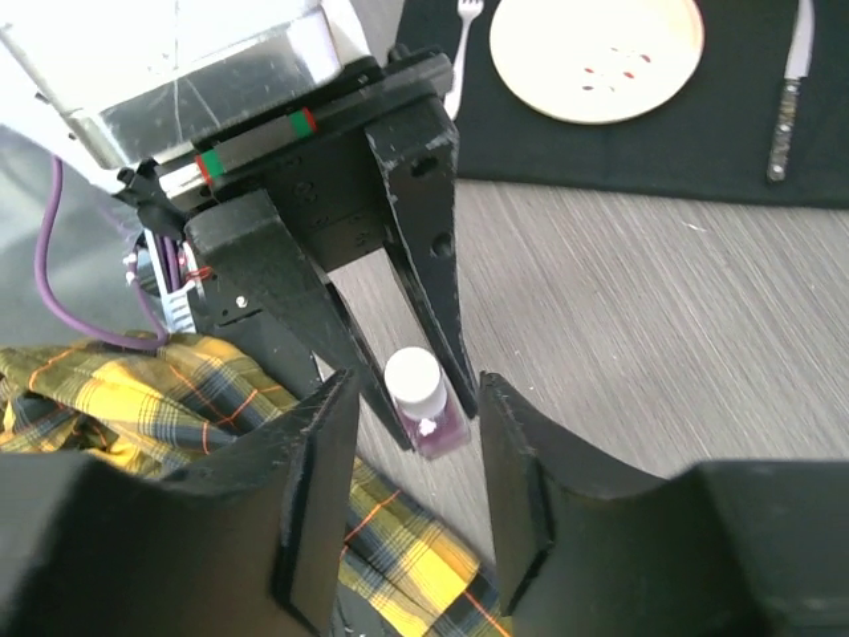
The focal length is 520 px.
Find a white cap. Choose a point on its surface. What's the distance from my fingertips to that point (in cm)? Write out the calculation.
Where the fingertips would meet: pixel (416, 380), depth ≈ 14.9 cm
White cap: pixel (414, 381), depth ≈ 14.3 cm
Ahead = object depth − fingertip depth = 14.3 − 14.9 = -0.6 cm
Right of the fingertips ≈ 0.0 cm
Down from the fingertips ≈ 0.0 cm
Distance = √(ahead² + right² + down²) = √((-0.6)² + 0.0² + 0.0²) = 0.6 cm
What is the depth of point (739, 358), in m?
0.441
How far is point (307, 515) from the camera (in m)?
0.085
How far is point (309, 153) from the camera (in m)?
0.126
